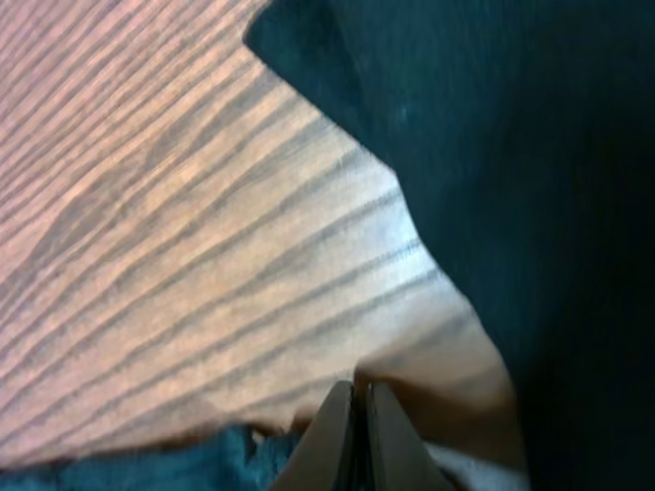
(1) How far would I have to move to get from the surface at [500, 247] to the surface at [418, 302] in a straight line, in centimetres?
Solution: 2.2 cm
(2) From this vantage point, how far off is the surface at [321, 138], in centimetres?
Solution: 9.6 cm
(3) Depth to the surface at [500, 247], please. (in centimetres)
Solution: 7.6 cm
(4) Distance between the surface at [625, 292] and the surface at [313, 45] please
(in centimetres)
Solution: 7.3 cm
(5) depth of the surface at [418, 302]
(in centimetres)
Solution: 9.1 cm
